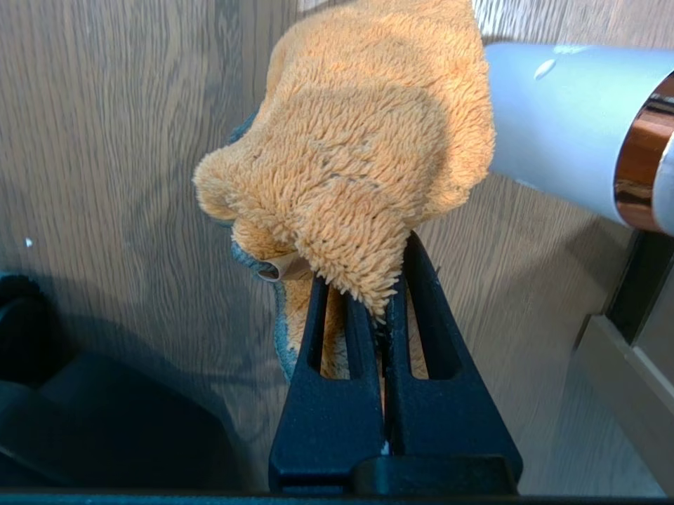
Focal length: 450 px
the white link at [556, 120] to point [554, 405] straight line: 43.8 centimeters
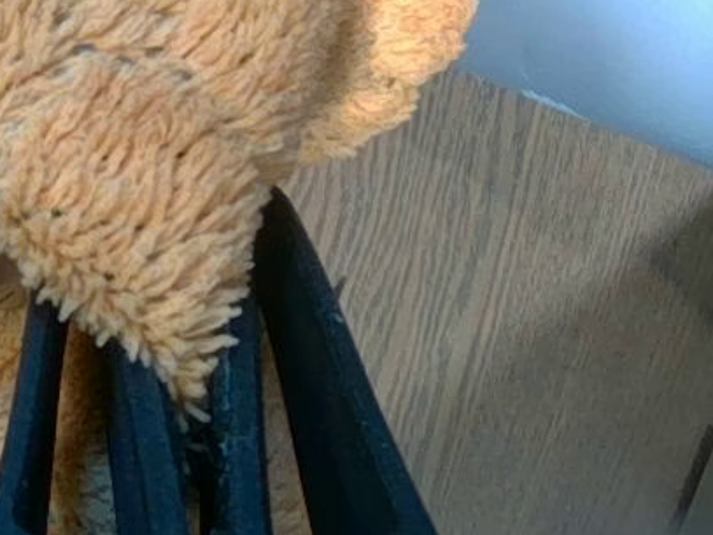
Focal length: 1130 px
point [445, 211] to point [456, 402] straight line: 8.8 centimeters
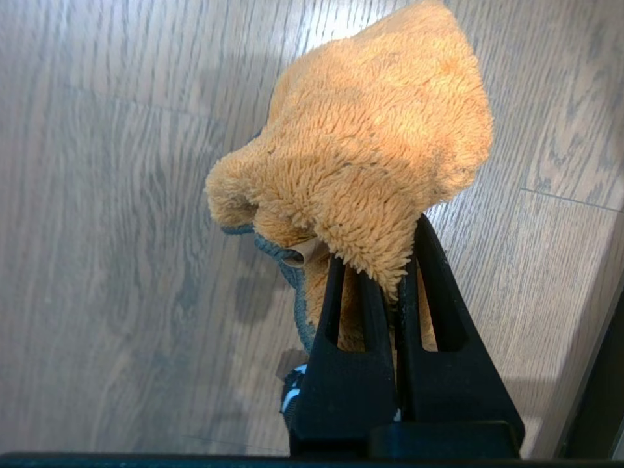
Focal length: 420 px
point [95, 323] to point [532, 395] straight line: 40.9 centimeters
